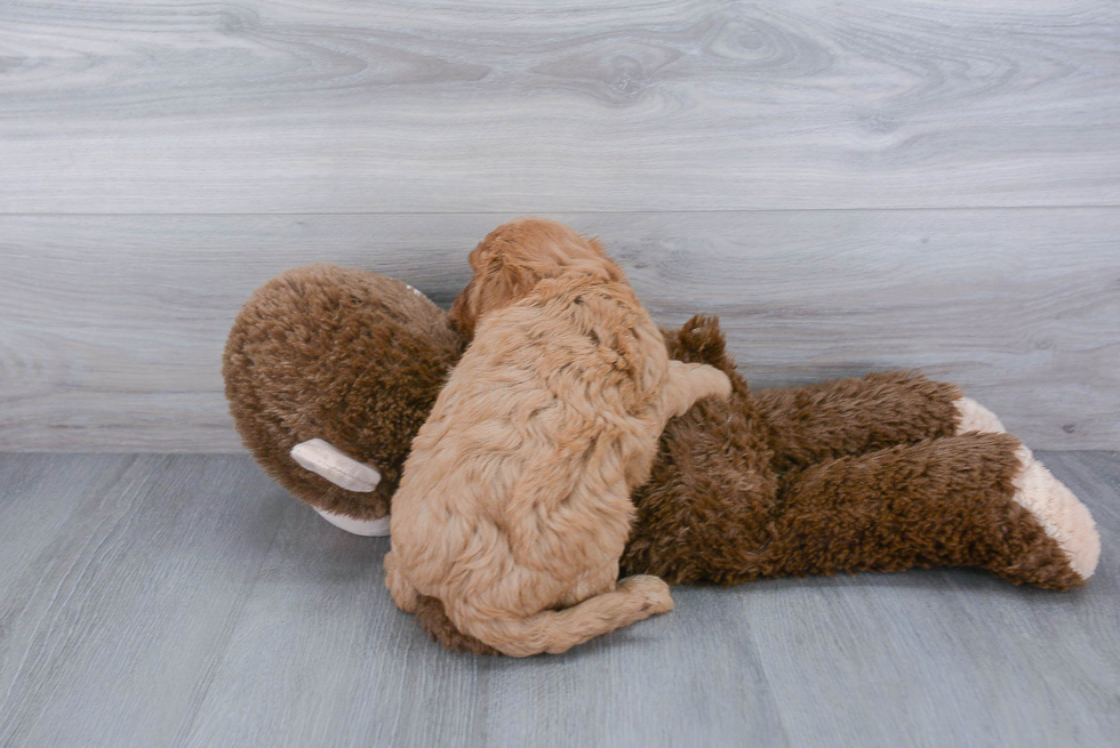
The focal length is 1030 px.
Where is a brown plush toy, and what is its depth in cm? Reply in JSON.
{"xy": [710, 459], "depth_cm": 75.4}
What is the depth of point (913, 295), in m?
0.856
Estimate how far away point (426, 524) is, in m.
0.662
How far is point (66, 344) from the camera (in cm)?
90.3
